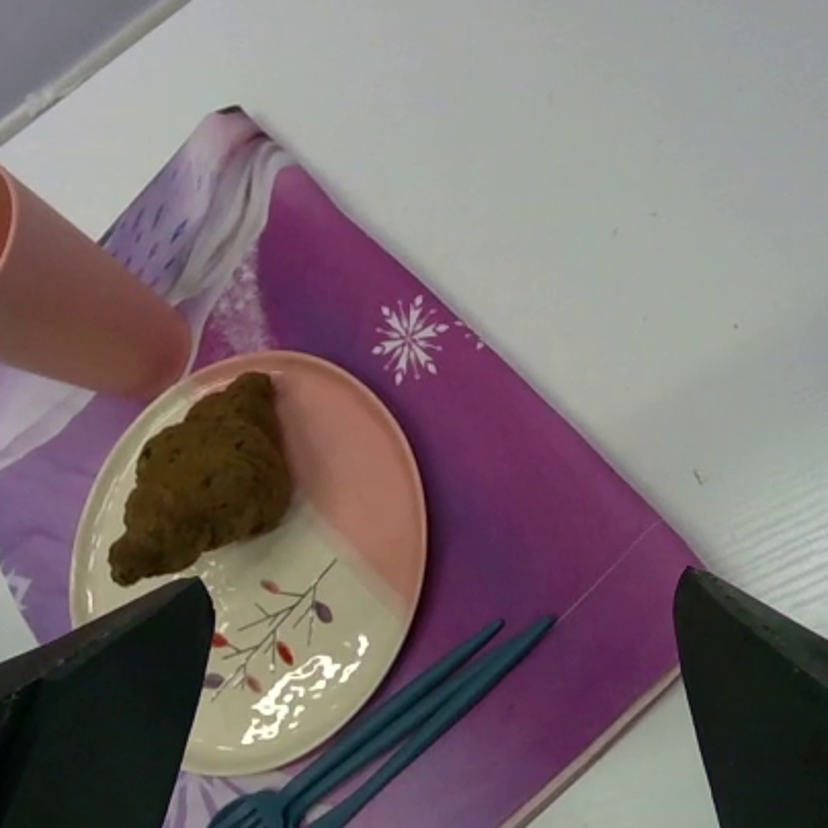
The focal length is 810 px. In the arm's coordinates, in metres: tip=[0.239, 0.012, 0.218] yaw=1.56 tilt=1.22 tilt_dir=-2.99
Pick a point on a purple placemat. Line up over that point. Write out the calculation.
Purple placemat: pixel (535, 525)
Where the gripper would land: (647, 674)
Error right in the image ≈ -0.043 m
Error up in the image ≈ 0.064 m
Image right, in the arm's axes = (cos(yaw), sin(yaw)) = (cos(1.56), sin(1.56)) = (0.011, 1.000)
Image up, in the arm's axes = (-sin(yaw), cos(yaw)) = (-1.000, 0.011)
Move = error right * image right + error up * image up = -0.043 * (0.011, 1.000) + 0.064 * (-1.000, 0.011) = (-0.064, -0.042) m
Goal = tip + move = (0.239, 0.012) + (-0.064, -0.042) = (0.175, -0.030) m
Distance to move = sqrt((-0.064)^2 + (-0.042)^2) = 0.077 m
Lined up before moving (within 0.02 m)? 0.077 >= 0.02, so no
